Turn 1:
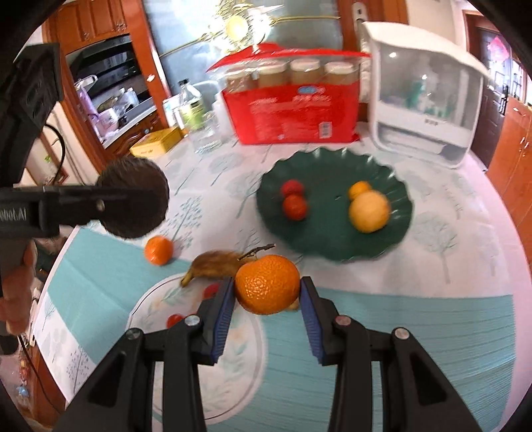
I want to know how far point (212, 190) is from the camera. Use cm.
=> 37.4 cm.
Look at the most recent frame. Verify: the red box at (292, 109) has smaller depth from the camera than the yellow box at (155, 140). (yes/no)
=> yes
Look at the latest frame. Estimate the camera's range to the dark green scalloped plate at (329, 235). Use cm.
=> 26.0 cm, roughly.
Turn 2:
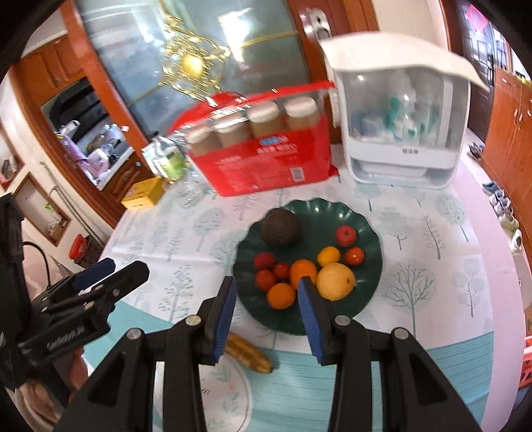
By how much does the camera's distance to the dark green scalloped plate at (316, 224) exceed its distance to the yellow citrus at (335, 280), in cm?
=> Estimated 11.0 cm.
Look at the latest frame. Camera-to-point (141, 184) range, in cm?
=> The depth is 64.8 cm.
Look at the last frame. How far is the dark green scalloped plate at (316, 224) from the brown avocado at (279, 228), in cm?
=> approx 7.6 cm
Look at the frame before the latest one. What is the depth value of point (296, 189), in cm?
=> Estimated at 29.1 cm.
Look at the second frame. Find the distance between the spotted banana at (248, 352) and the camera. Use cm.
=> Around 23.9 cm.
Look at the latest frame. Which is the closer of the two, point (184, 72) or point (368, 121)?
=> Point (368, 121) is closer.
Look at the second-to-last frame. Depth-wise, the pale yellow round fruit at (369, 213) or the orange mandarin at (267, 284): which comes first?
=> The orange mandarin.
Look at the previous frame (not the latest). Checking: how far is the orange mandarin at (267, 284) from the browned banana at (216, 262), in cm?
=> About 14.1 cm, straight-line.
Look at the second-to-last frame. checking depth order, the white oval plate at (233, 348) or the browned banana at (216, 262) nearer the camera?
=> The white oval plate is the nearer one.
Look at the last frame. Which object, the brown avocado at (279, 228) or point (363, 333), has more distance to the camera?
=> The brown avocado at (279, 228) is further.
